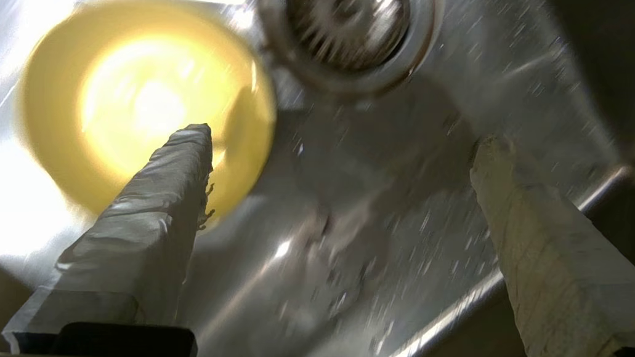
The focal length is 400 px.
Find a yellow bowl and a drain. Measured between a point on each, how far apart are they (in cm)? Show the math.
Yellow bowl: pixel (141, 70), depth ~ 24.1 cm
Drain: pixel (347, 5), depth ~ 25.3 cm
Difference in the image plane ~ 13.4 cm
Depth difference = 25.3 - 24.1 = 1.2 cm
Straight-line distance = sqrt(difference in the image plane**2 + depth difference**2) = sqrt(13.4**2 + 1.2**2) = 13.5 cm
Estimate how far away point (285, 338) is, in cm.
29.7
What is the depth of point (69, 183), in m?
0.234
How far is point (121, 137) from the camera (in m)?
0.246
